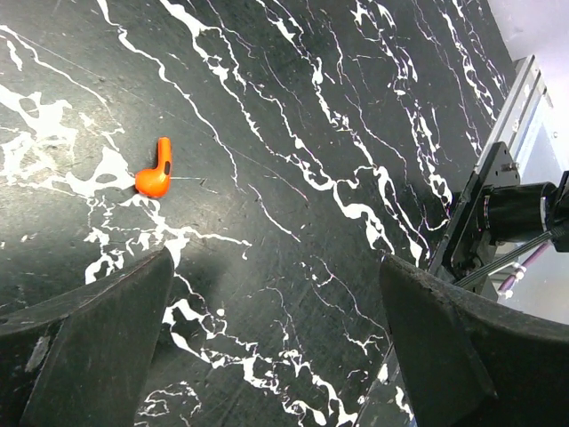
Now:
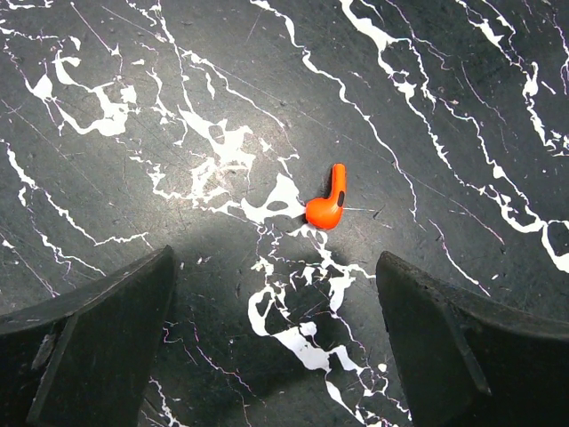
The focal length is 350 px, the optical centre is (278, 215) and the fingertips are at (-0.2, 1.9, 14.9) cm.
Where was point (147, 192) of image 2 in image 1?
out of view
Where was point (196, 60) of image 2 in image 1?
out of view
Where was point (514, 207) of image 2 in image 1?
[312, 171]
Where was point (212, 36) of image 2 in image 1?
[10, 1]
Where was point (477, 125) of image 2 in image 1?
[280, 106]
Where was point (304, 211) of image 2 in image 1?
[134, 182]
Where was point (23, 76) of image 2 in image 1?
out of view
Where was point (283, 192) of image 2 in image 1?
[110, 165]
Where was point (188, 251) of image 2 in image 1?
[8, 229]
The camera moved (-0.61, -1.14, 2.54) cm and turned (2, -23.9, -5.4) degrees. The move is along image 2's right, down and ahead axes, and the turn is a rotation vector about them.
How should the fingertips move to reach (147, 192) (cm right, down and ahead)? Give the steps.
In image 1: out of view, so can't triangulate
Estimated depth ≈ 15.2 cm
Right of the camera = (x - centre x) · depth / focal length = (147 - 278) · 15.2 / 350 = -5.7 cm
Down from the camera = (y - centre y) · depth / focal length = (192 - 215) · 15.2 / 350 = -1.0 cm
From the fingertips = (right, down, depth) - fingertips = (-5.7, -1.0, 15.2) - (-0.2, 1.9, 14.9) = (-5.5, -2.9, 0.3) cm
Would closing now pinch that exact spot? no
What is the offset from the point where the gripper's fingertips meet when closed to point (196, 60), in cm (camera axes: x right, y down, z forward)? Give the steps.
In image 1: out of view, so can't triangulate
Estimated depth ≈ 16.0 cm
Right of the camera = (x - centre x) · depth / focal length = (196 - 278) · 16.0 / 350 = -3.7 cm
Down from the camera = (y - centre y) · depth / focal length = (60 - 215) · 16.0 / 350 = -7.1 cm
From the fingertips = (right, down, depth) - fingertips = (-3.7, -7.1, 16.0) - (-0.2, 1.9, 14.9) = (-3.5, -9.0, 1.1) cm
Would closing now pinch that exact spot? no
